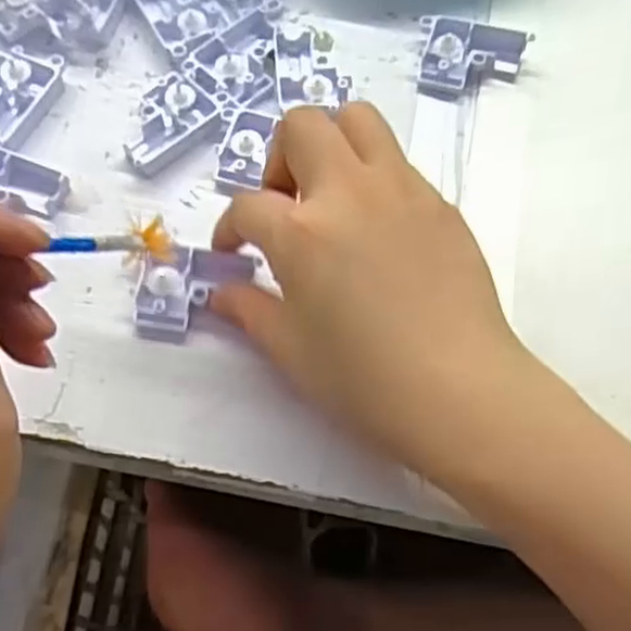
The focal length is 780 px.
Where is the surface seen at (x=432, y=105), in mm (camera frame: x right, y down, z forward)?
(55, -98, 372)

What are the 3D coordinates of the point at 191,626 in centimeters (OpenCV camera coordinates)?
(-8.2, 20.5, 50.9)

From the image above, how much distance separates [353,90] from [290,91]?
3.0 cm

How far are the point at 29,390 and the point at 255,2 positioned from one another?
0.217 meters

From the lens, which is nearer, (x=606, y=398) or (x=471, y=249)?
(x=471, y=249)

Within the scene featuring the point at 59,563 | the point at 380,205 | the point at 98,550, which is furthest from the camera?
the point at 98,550

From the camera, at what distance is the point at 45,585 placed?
1.876 ft

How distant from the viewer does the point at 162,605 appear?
0.520m

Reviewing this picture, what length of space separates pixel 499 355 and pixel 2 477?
0.489ft

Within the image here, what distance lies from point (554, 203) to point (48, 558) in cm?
44.8

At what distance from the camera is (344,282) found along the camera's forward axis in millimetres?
239

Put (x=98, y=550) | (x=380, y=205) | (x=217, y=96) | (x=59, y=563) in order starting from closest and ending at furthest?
(x=380, y=205), (x=217, y=96), (x=59, y=563), (x=98, y=550)

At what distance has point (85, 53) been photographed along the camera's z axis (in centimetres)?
37.9

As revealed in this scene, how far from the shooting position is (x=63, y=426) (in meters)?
0.300

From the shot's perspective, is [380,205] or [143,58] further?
[143,58]

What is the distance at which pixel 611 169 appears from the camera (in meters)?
0.355

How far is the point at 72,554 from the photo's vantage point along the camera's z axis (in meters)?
0.585

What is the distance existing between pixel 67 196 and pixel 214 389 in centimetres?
11.2

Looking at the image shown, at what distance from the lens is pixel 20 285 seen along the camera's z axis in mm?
240

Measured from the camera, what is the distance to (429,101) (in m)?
0.372

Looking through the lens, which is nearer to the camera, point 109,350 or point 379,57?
point 109,350

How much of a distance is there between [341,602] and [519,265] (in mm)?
273

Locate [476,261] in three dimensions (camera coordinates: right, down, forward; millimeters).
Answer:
(54, -18, 261)
